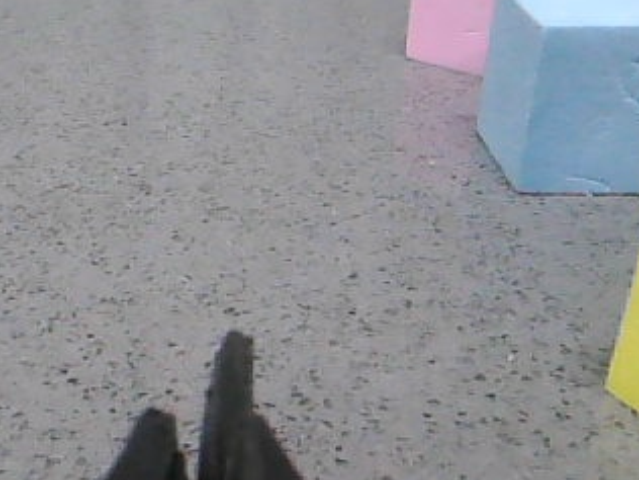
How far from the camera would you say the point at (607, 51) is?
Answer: 32.8 centimetres or so.
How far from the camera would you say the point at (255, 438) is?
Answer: 10.9 centimetres or so.
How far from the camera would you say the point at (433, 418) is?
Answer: 23.6 centimetres or so.
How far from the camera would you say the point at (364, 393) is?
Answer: 24.3 centimetres or so.
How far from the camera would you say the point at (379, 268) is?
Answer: 29.7 centimetres or so.
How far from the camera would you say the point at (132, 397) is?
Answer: 23.4 centimetres or so.
